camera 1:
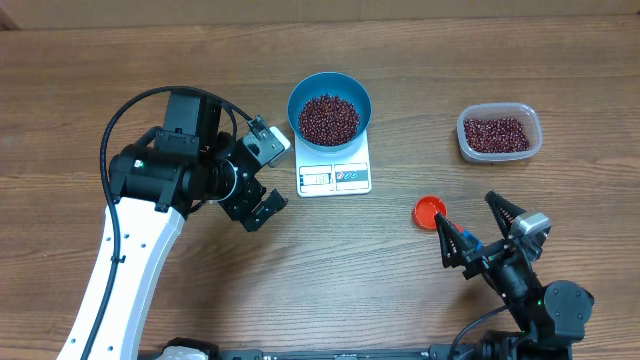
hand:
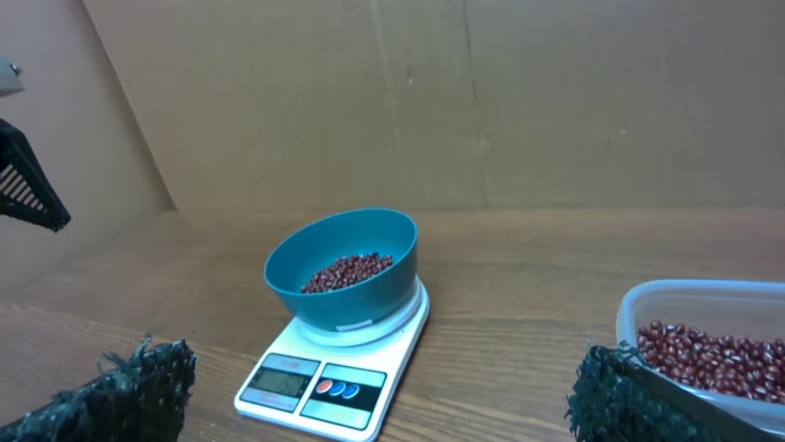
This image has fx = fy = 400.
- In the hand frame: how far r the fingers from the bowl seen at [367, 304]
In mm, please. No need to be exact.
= 282
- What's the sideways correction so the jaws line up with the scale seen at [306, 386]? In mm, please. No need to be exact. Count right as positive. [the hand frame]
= -80
